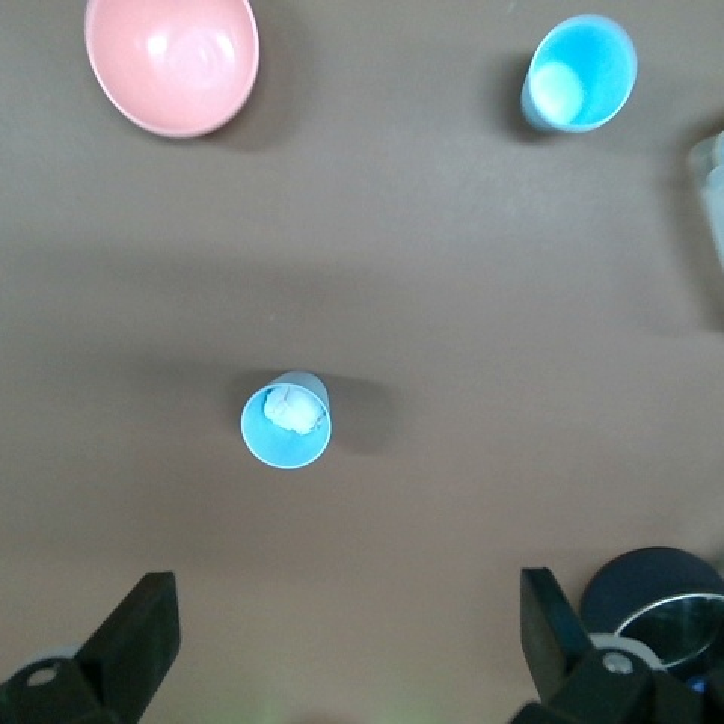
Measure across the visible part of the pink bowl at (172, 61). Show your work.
True span ≈ 12.8 cm
Edges: (92, 68), (257, 68)
Apparent span = 257 − 92 = 165 px
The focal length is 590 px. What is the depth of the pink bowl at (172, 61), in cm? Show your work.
Distance from the camera = focal length × true span ÷ apparent span = 590 × 12.8 ÷ 165 = 45.8 cm
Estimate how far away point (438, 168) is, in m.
0.511
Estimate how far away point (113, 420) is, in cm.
57.9
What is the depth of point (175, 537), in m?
0.612
